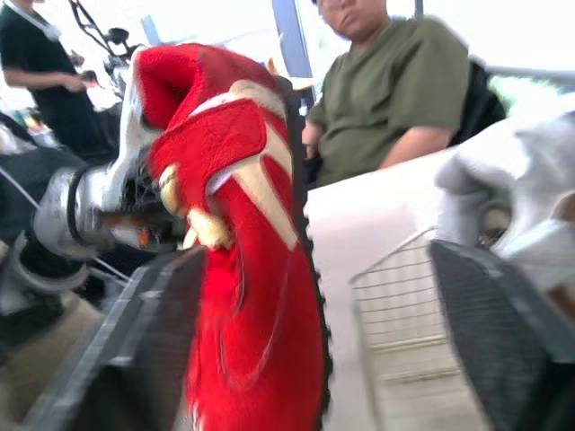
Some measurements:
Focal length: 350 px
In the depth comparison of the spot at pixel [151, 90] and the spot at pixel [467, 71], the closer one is the spot at pixel [151, 90].
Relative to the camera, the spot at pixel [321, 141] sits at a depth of 956 mm.
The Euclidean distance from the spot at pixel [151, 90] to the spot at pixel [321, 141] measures 827 mm.
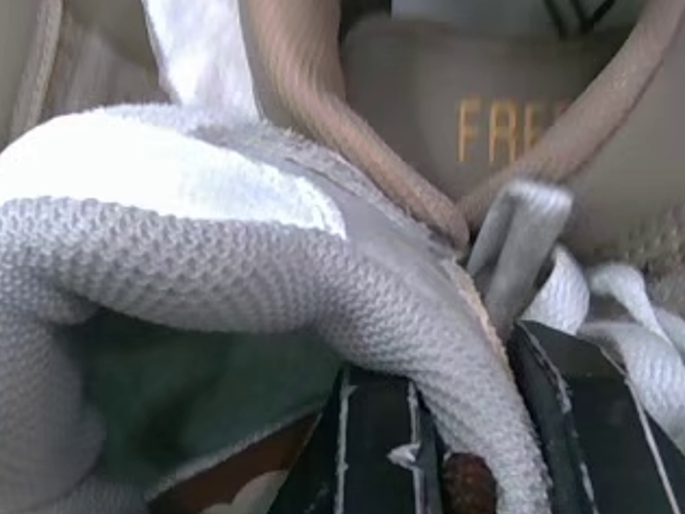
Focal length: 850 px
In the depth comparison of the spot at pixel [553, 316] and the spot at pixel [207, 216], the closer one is the spot at pixel [207, 216].
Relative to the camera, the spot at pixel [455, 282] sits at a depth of 91 mm.
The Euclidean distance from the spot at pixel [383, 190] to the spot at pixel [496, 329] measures 22 mm.
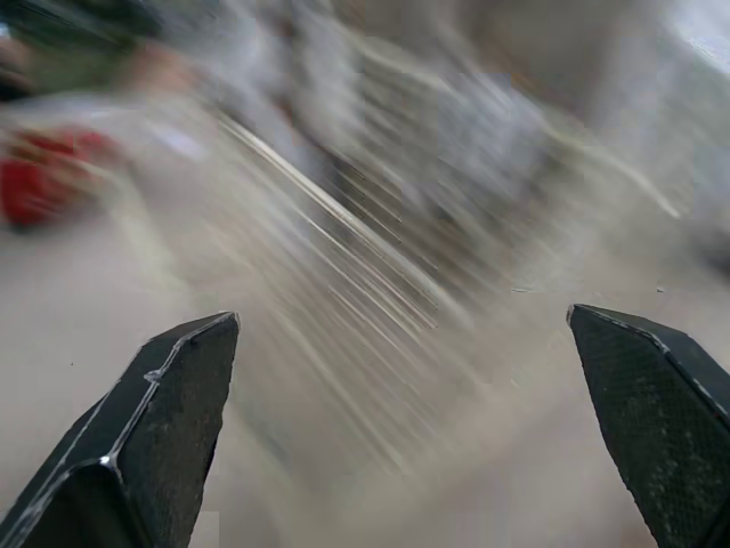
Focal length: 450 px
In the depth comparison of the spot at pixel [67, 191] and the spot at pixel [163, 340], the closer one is the spot at pixel [163, 340].
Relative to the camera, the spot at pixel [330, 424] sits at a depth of 249 mm.
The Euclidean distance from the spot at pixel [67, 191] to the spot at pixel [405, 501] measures 370 mm.
